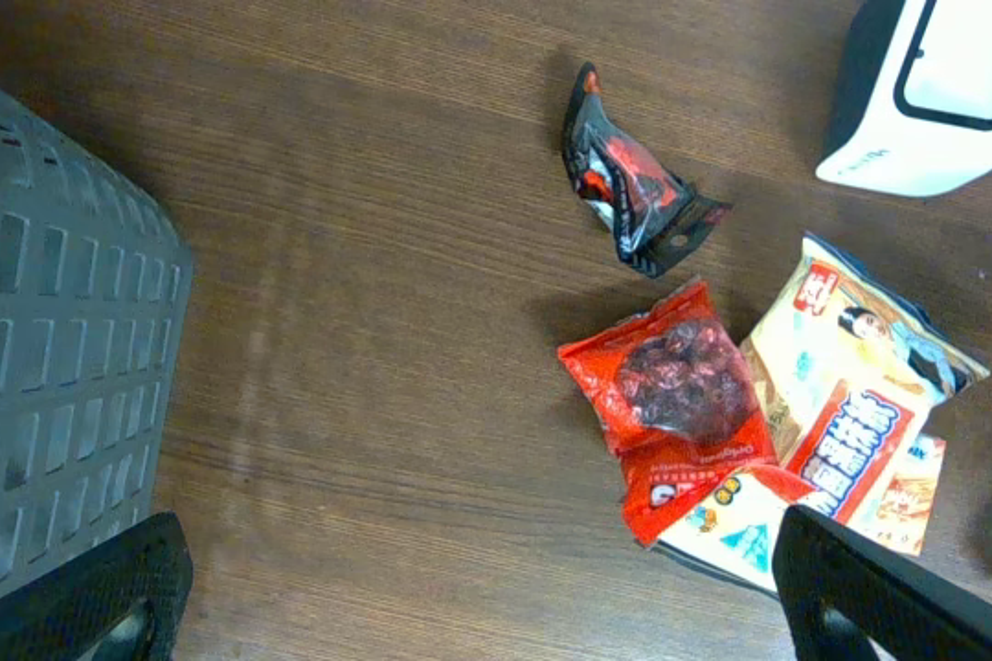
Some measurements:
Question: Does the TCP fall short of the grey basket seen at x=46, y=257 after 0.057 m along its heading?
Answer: yes

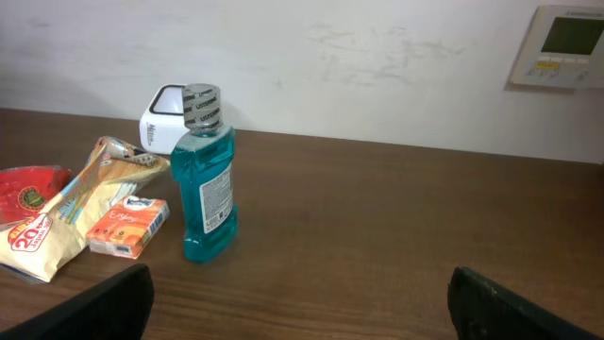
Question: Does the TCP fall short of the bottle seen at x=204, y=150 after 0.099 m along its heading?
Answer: yes

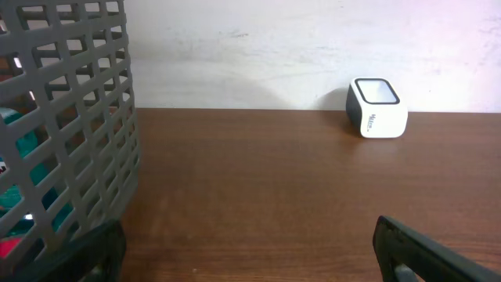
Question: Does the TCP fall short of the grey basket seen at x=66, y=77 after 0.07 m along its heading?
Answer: yes

